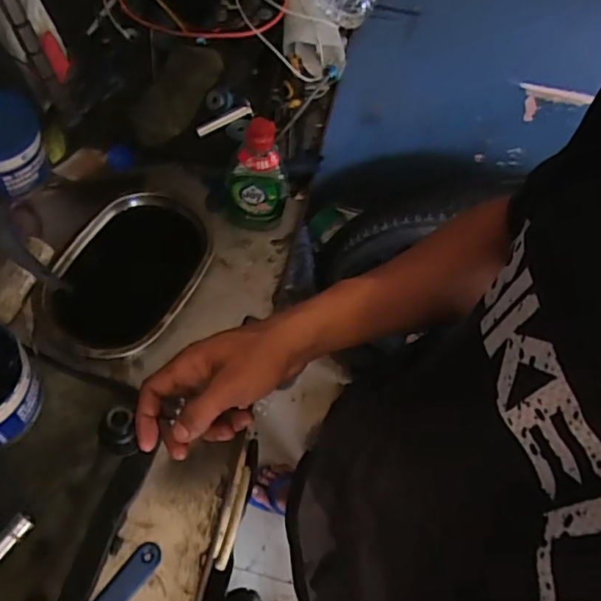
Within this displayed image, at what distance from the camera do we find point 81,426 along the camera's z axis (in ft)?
1.78

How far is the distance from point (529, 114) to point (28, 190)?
0.87 metres

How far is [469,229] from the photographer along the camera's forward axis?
1.549 ft

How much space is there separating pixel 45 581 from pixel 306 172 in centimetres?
52.2

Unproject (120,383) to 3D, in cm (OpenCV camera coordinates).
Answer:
(-18.9, 8.5, 58.4)

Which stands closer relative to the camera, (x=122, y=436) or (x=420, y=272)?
(x=420, y=272)

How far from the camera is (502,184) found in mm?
1230

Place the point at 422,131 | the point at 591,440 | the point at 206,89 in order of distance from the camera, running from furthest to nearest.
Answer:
the point at 422,131 → the point at 206,89 → the point at 591,440

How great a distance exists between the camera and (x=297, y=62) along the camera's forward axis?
0.81 metres

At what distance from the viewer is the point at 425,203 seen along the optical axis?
1307 mm

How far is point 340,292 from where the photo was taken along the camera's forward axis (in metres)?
0.46

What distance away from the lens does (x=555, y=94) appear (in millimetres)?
1004

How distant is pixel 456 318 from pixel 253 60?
52.0 cm

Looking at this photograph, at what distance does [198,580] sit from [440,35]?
0.91 m

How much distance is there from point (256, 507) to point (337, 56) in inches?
39.86

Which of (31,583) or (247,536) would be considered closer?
(31,583)

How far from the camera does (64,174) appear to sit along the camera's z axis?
703mm

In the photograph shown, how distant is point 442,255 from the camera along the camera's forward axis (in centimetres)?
47.5

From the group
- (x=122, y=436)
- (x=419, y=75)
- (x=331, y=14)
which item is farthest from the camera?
(x=419, y=75)

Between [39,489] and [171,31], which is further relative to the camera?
[171,31]

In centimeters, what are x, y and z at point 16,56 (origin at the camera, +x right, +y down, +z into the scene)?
(-32.0, -27.6, 59.5)

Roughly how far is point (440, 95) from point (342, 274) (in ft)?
1.42

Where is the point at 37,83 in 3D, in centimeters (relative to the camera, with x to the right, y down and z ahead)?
(-31.3, -25.9, 63.1)
